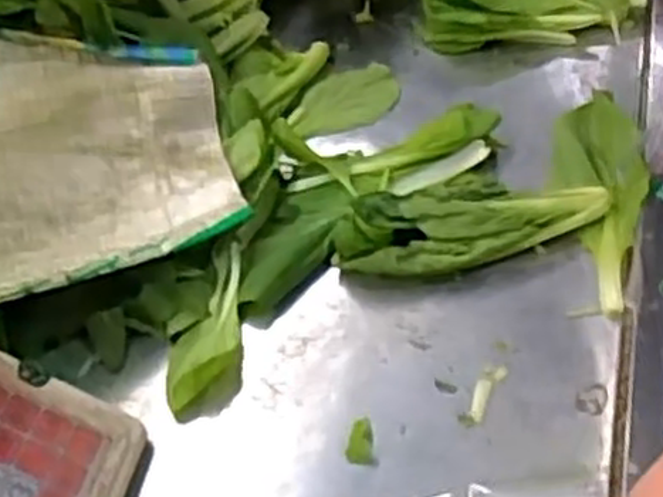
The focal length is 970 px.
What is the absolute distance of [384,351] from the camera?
1.887ft

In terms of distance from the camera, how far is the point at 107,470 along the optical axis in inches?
20.83

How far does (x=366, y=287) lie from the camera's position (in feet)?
1.993

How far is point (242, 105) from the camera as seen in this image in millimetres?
692

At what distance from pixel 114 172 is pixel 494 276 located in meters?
0.256

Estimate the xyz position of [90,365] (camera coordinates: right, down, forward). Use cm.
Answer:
(-12.8, 6.3, 59.6)

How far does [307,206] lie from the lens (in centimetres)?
65.2

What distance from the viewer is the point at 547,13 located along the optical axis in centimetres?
74.7

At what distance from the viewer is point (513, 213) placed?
0.595 meters

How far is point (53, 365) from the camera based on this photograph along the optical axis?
619 mm

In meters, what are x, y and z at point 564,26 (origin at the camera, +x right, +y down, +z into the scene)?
(0.185, -0.177, 0.744)

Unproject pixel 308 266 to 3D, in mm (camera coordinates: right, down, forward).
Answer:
(-10, 9, 615)

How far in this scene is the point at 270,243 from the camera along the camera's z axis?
635 mm
